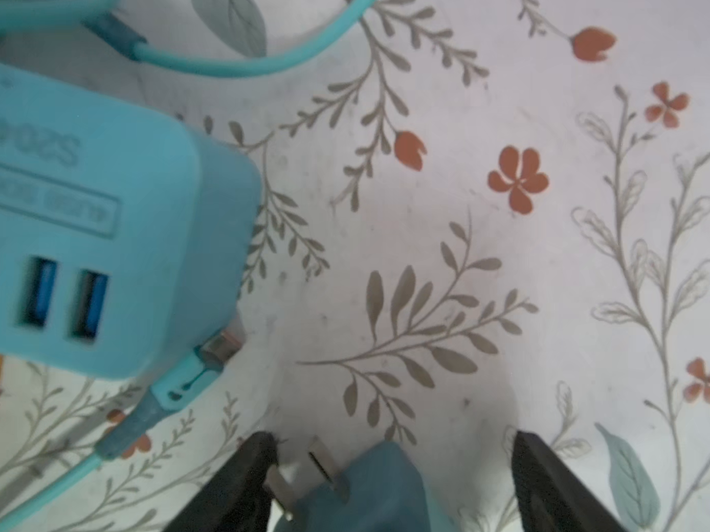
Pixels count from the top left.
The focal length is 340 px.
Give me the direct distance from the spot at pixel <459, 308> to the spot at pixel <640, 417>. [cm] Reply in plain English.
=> As the crow flies, the spot at pixel <459, 308> to the spot at pixel <640, 417> is 6.3 cm.
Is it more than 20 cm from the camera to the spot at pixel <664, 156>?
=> no
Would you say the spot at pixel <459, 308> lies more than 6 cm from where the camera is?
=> yes
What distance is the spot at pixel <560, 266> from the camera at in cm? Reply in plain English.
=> From the viewpoint of this photo, the spot at pixel <560, 266> is 9.2 cm away.
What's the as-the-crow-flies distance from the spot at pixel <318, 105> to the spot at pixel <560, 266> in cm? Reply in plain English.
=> The actual distance between the spot at pixel <318, 105> and the spot at pixel <560, 266> is close to 8.0 cm.
